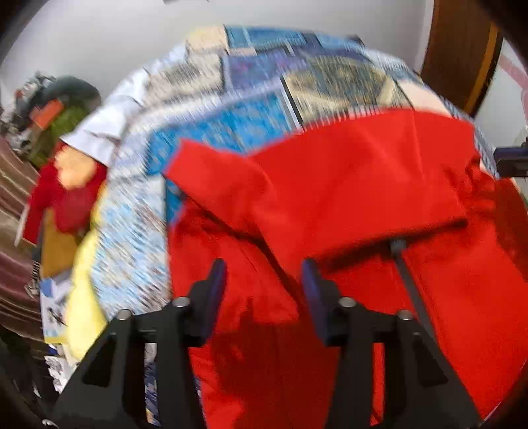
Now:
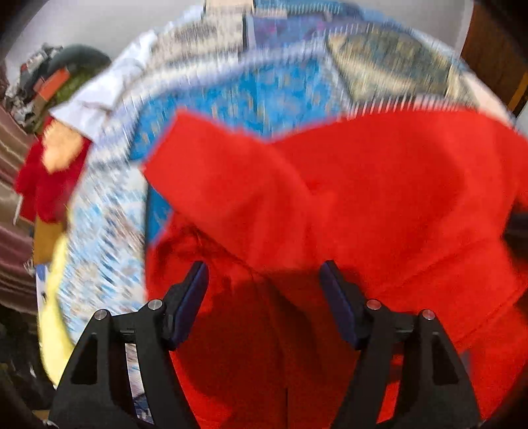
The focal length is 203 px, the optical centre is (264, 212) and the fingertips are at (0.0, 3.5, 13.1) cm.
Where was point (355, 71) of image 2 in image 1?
[303, 100]
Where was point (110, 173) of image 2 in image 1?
[133, 184]
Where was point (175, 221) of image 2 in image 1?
[186, 210]
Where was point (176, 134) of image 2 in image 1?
[185, 153]
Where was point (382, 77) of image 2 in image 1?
[324, 101]
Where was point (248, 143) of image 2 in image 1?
[233, 158]
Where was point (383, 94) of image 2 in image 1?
[325, 113]
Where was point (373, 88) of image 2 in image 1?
[317, 110]
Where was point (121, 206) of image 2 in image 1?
[147, 203]
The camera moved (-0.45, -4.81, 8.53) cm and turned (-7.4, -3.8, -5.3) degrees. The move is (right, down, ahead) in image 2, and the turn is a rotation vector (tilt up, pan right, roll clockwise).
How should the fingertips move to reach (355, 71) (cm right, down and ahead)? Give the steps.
In image 1: (303, 100)
Lens distortion: too large to triangulate
Depth ≈ 18.3 cm
Right of the camera ≈ 11.1 cm
Down from the camera ≈ -17.2 cm
From the fingertips = (right, down, depth) - fingertips = (11.1, -17.2, 18.3) - (0.0, 3.5, 13.1) = (11.1, -20.7, 5.2) cm
Between the fingers? no
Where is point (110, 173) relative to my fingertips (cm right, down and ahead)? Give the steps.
In image 1: (133, 184)
Lens distortion: too large to triangulate
Depth ≈ 16.2 cm
Right of the camera ≈ -15.8 cm
Down from the camera ≈ -4.0 cm
From the fingertips = (right, down, depth) - fingertips = (-15.8, -4.0, 16.2) - (0.0, 3.5, 13.1) = (-15.8, -7.5, 3.1) cm
Between the fingers? no
